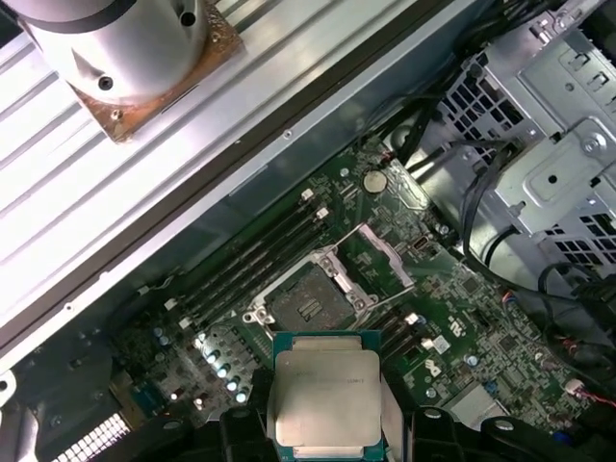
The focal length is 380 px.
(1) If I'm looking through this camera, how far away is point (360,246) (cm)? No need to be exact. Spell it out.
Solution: thirty-three centimetres
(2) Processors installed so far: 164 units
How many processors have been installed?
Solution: 164 processors have been installed so far.
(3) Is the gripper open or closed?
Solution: The gripper is closed on a processor chip.
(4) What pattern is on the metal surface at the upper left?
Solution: Parallel straight grooves.
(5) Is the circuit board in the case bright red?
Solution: No, it's green.
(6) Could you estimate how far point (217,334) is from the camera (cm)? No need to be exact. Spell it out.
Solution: thirty-three centimetres
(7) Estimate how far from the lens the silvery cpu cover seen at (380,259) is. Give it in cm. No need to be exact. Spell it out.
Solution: thirty-three centimetres
